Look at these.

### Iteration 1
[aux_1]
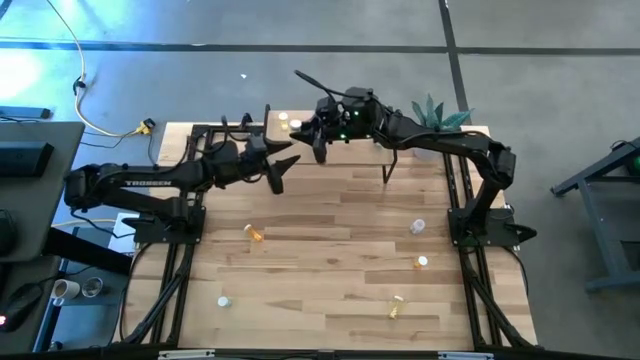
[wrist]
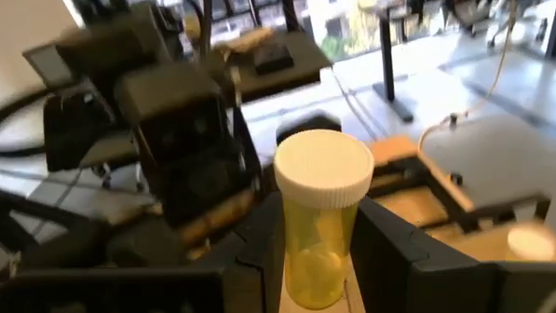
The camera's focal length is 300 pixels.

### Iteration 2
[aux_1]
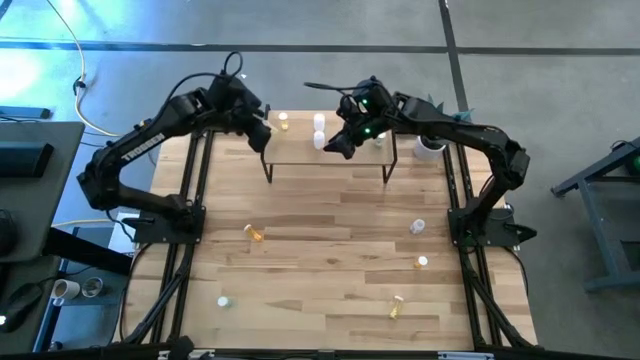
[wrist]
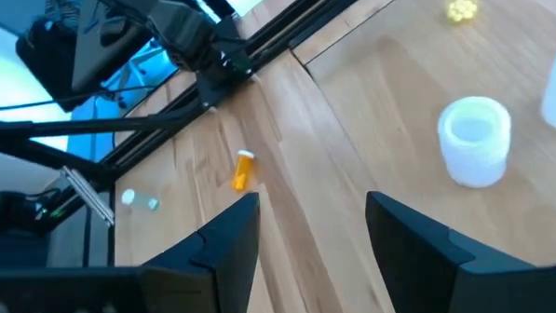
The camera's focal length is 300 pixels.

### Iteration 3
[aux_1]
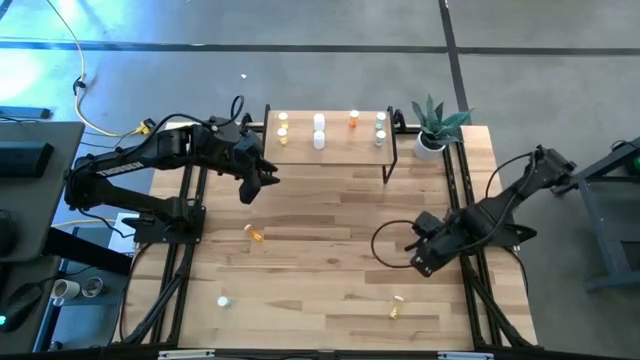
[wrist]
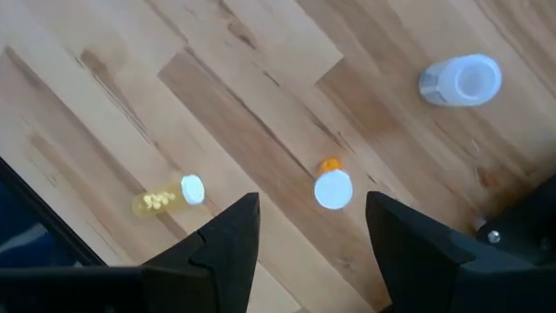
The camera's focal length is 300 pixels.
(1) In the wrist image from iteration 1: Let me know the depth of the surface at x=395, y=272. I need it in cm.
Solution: 6.4
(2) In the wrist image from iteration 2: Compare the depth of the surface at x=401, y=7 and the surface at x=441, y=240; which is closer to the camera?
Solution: surface at x=441, y=240
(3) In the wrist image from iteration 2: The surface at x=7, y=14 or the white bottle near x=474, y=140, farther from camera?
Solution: surface at x=7, y=14
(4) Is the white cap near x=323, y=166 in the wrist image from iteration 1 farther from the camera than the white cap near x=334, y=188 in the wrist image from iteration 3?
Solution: no
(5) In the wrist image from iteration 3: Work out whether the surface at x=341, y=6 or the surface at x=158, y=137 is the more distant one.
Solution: surface at x=158, y=137
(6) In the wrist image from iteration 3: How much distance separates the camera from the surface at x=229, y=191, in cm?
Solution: 28.8
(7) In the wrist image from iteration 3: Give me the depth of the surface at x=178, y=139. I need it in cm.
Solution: 28.5
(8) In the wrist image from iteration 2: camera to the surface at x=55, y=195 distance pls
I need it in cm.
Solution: 78.2
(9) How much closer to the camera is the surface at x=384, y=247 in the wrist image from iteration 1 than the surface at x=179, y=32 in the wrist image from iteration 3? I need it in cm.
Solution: 19.6
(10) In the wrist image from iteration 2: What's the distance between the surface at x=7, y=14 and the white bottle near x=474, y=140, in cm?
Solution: 276.5
